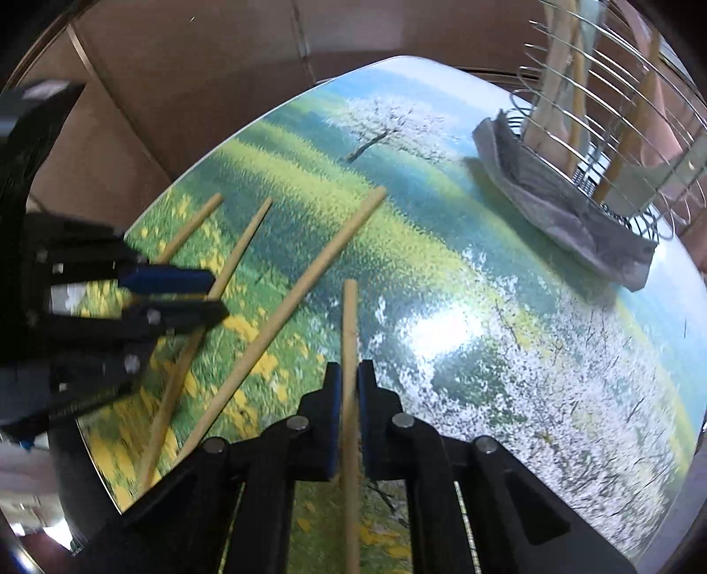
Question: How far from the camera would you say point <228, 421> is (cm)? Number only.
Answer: 12.3

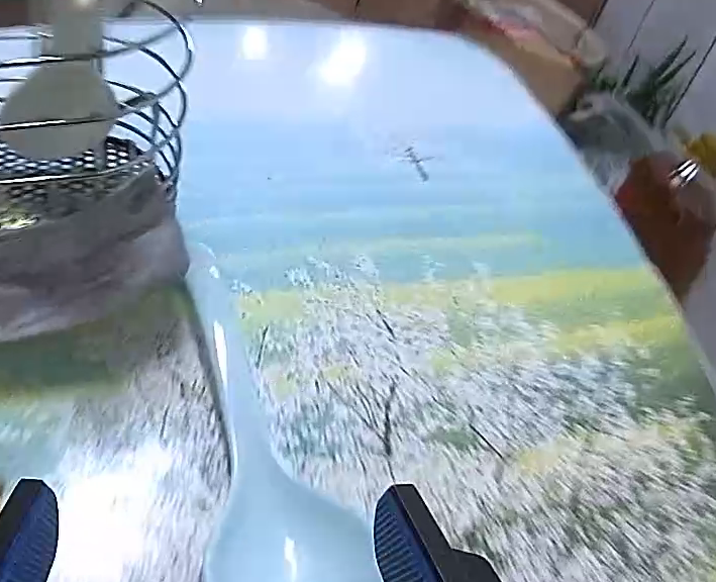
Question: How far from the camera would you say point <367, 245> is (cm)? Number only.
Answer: 24.1

